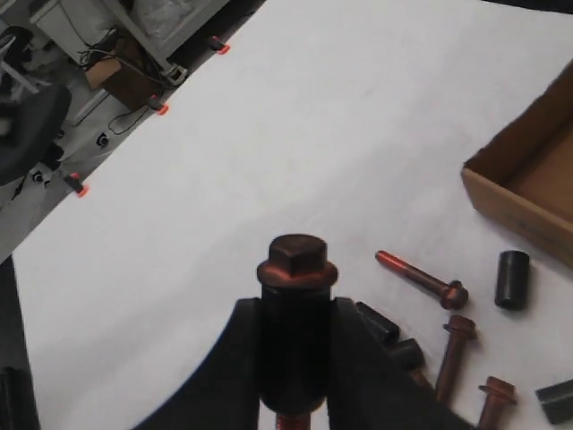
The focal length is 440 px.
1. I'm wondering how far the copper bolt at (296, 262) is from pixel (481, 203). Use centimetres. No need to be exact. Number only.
24
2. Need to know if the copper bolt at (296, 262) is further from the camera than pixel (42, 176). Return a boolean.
false
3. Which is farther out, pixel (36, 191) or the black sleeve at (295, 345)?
pixel (36, 191)
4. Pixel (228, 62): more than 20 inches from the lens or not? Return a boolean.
true
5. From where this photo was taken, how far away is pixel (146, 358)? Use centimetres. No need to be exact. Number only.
40
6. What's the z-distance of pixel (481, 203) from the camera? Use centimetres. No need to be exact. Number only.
30
